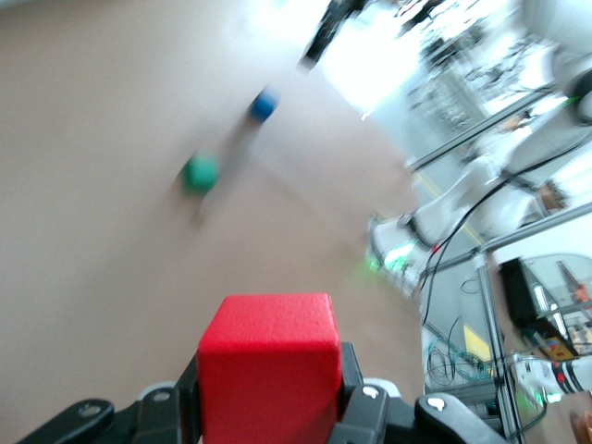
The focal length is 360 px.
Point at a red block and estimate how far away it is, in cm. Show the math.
Location: (270, 349)
Edges: (198, 369), (340, 369)
Apparent size = 340 − 198 = 142 px
Actual size ≈ 4.9 cm
Depth = focal length × actual size ÷ apparent size = 360 × 4.9 ÷ 142 = 12.4 cm
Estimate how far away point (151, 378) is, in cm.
50.1
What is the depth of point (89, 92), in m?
0.641
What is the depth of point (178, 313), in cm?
57.2
